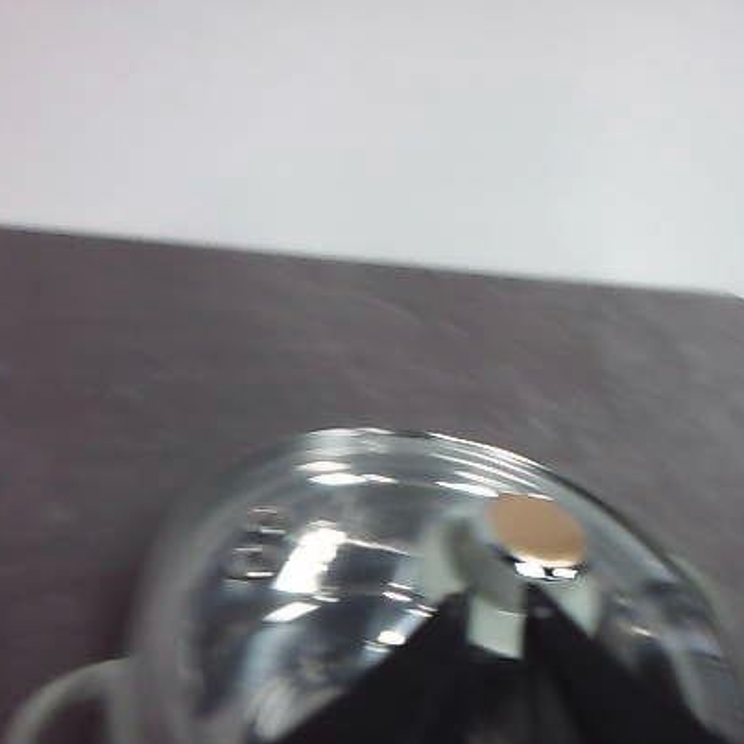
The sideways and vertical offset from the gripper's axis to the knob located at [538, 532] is 0.5 inches right and 2.2 inches down.
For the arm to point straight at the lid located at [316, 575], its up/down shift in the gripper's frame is 3.8 inches down.
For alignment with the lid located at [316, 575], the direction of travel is left.
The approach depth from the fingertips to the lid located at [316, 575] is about 7.3 inches.
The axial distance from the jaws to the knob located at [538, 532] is 5.5 inches.
